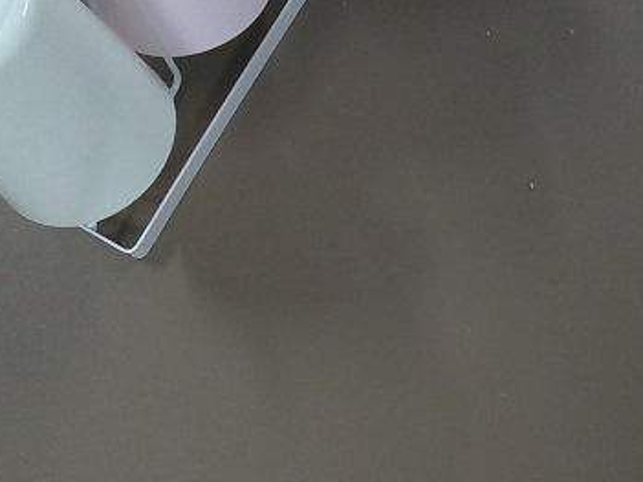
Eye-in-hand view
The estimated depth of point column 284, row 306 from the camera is 40.0 cm.
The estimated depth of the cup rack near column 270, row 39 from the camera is 42.9 cm.
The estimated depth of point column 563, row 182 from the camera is 39.3 cm.
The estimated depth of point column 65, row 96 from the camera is 28.6 cm.
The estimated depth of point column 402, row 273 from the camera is 39.5 cm.
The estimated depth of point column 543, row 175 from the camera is 39.5 cm.
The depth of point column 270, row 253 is 40.7 cm.
